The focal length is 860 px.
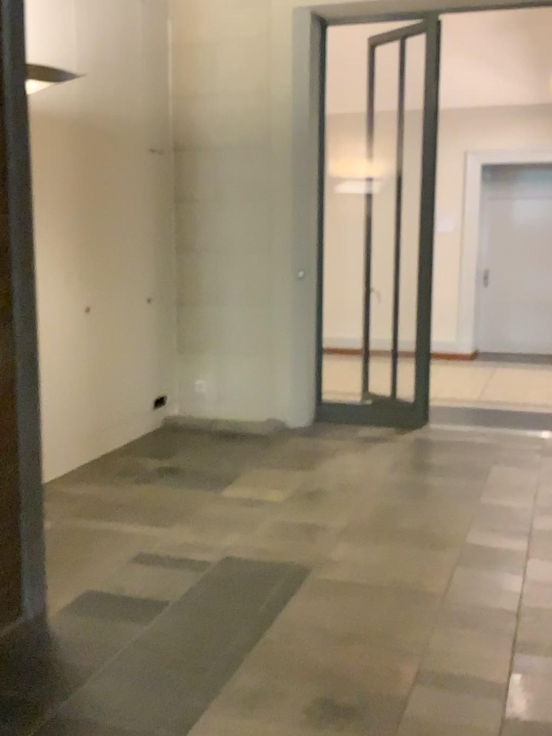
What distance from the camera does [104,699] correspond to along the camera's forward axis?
285 centimetres

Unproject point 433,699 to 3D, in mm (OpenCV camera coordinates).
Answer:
(519, 1089, 2837)

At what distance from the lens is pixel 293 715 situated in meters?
2.74

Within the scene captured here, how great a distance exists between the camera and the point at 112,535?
433cm

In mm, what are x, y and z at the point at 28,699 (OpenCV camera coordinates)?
(-809, 1084, 2856)

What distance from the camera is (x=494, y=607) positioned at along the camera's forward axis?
3.53 m

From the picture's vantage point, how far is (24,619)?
3.34m

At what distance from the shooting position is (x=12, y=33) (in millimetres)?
3021

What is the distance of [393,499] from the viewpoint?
16.2 feet

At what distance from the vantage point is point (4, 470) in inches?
126

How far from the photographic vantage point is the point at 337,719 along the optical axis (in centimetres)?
272

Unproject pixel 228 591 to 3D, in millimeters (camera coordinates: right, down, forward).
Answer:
(-199, 952, 3698)

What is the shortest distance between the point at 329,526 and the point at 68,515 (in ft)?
4.54
